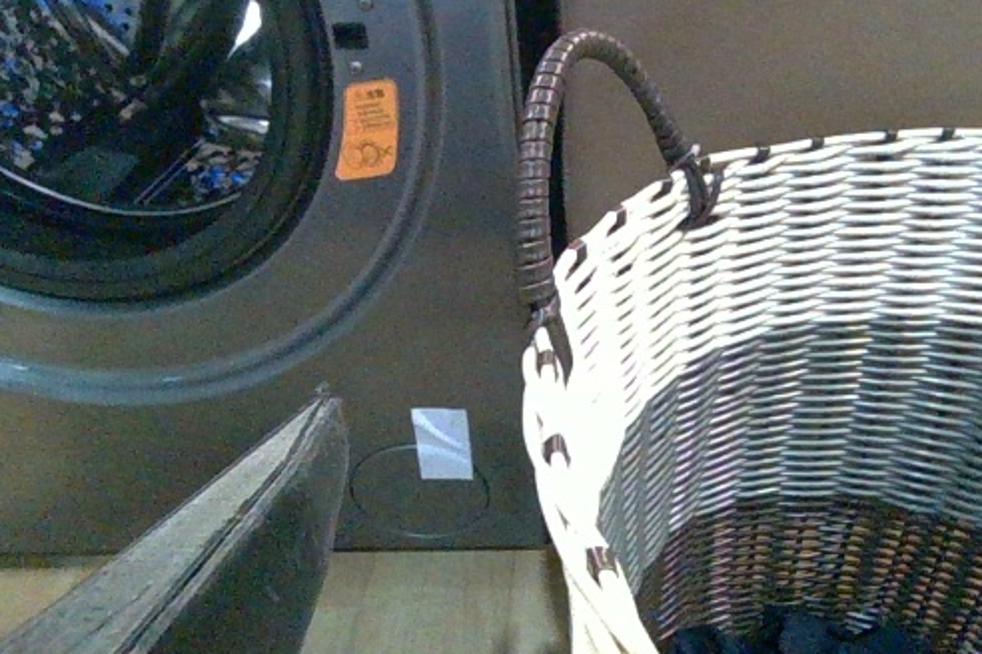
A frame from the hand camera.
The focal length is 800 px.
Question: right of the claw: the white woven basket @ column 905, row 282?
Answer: Yes

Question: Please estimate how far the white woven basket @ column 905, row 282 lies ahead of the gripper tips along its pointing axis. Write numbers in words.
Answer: Twelve inches

